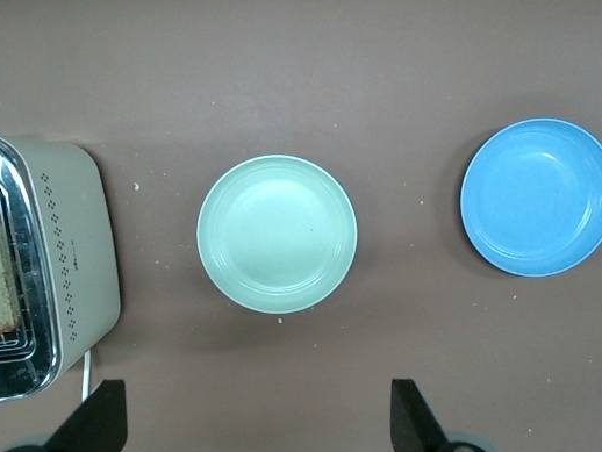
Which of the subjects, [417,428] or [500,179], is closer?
[417,428]

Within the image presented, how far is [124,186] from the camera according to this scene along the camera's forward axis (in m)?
0.57

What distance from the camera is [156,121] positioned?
1.843ft

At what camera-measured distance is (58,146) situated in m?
0.49

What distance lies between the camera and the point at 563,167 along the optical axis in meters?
0.58

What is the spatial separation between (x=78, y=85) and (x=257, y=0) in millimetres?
248

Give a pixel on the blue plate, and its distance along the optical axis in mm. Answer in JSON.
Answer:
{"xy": [538, 196], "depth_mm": 581}

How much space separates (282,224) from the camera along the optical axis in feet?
1.89

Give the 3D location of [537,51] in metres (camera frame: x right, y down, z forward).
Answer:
(0.298, -0.220, 0.568)

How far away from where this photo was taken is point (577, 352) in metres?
0.62

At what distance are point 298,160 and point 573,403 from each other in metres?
0.50

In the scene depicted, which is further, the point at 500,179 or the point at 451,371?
the point at 451,371

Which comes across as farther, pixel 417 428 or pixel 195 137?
pixel 195 137

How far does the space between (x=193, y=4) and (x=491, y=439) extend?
700 mm

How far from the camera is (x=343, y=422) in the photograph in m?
0.62

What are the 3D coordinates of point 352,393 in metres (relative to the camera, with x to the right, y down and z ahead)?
(0.070, 0.227, 0.615)

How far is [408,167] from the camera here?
0.58 meters

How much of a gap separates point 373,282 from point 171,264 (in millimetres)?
266
